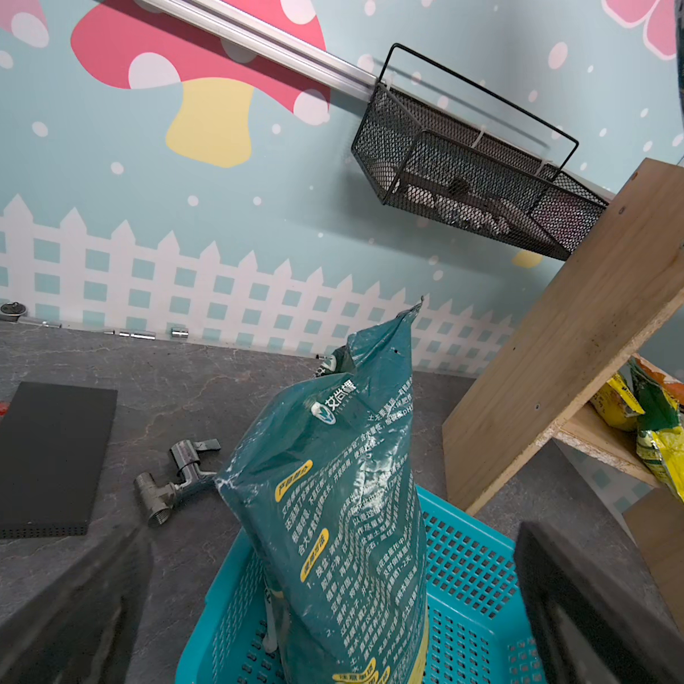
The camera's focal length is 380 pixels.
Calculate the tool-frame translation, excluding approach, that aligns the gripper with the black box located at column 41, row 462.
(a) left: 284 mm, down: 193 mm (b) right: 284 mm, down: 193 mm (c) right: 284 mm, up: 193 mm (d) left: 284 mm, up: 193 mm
a

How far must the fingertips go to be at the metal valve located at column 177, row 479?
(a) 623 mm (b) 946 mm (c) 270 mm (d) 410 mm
d

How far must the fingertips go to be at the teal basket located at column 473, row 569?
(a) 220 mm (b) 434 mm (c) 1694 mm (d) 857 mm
b

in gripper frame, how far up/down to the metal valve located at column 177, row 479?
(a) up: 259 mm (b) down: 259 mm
b

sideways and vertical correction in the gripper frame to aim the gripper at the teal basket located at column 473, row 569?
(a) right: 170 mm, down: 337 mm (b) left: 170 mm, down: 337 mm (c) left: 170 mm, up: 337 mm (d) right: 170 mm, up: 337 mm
a

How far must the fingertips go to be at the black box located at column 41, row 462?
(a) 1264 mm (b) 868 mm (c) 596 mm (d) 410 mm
d

